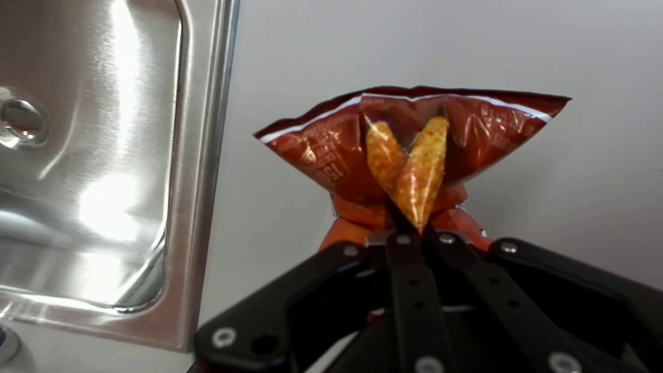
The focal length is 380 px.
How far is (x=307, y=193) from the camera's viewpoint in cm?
30.7

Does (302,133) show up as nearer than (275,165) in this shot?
Yes

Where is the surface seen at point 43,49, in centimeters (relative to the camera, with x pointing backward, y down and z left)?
(-37.2, -13.6, 28.4)

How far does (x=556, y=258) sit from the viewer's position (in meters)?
0.12

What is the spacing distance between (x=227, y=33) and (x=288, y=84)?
5.2 centimetres

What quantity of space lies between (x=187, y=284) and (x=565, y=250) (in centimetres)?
33.1

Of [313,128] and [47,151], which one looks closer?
[313,128]

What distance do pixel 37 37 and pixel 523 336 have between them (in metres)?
0.47

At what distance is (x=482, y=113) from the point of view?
0.14 m

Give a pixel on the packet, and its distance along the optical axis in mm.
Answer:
[406,155], 141 mm

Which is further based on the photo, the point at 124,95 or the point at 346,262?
the point at 124,95

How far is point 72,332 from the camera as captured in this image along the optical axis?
1.237 feet

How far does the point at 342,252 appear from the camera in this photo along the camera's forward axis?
0.12m

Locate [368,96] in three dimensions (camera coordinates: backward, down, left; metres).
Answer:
(-0.148, -0.036, -0.013)

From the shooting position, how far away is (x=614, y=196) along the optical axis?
11.82 inches

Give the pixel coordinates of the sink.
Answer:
[202, 128]

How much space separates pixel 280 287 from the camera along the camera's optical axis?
103 millimetres

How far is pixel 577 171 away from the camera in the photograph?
293mm

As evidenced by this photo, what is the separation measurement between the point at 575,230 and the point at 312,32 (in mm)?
262
